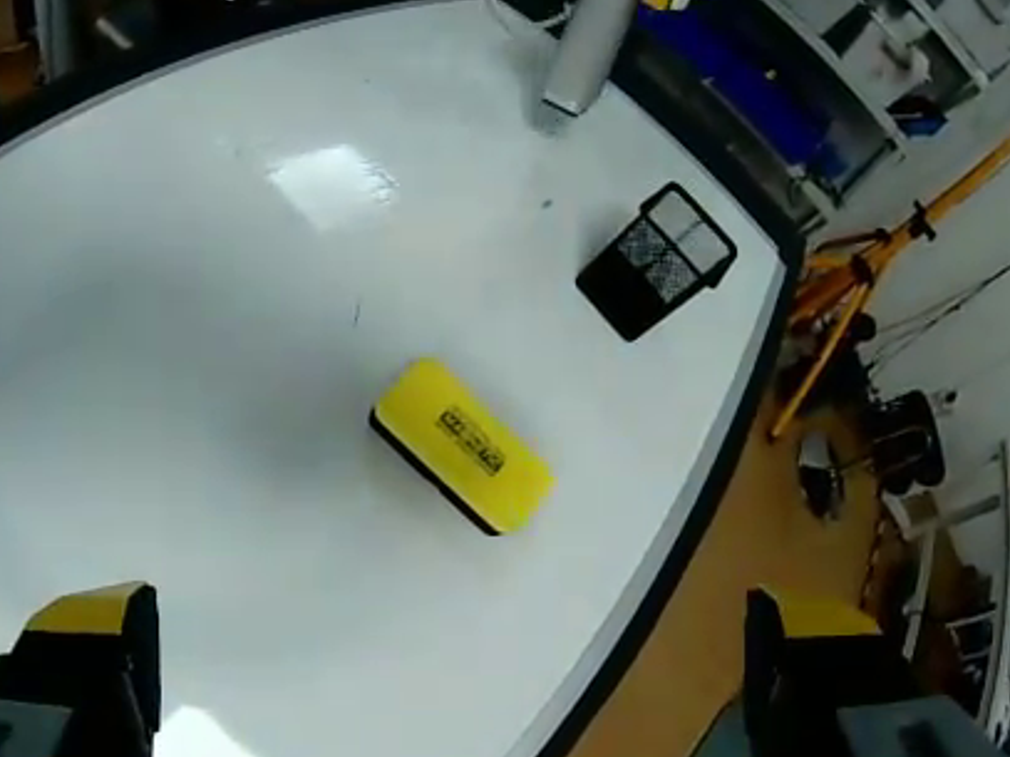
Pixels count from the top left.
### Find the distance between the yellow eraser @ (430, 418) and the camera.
11.6 inches.

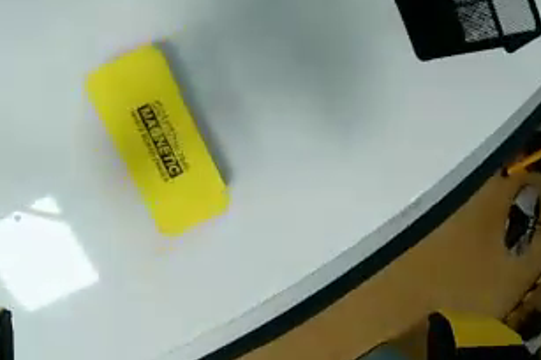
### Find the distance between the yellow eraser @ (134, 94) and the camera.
8.2 inches.

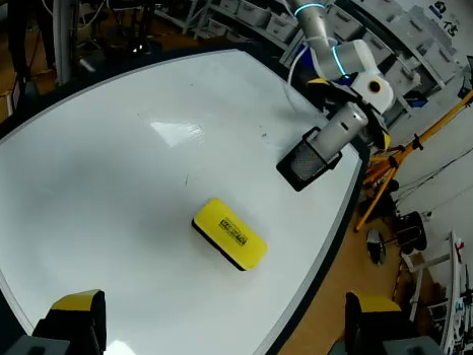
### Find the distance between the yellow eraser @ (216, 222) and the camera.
11.7 inches.

